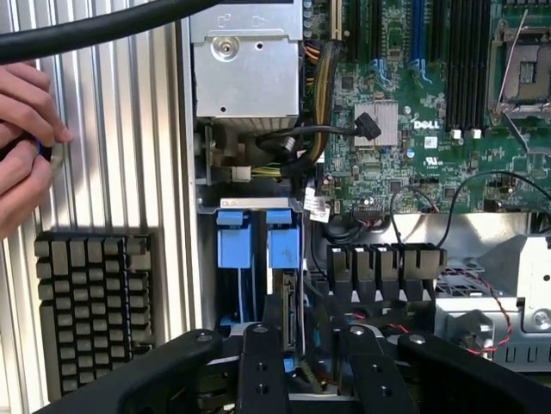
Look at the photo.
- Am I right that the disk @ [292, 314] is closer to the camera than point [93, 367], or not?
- Yes.
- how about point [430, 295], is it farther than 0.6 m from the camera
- No.
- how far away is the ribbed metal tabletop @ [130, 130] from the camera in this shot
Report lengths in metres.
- 0.37 m.
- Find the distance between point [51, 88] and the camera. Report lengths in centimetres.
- 37 cm.
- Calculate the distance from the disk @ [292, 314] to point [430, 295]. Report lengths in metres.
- 0.13 m.
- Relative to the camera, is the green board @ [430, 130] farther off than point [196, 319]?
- Yes.
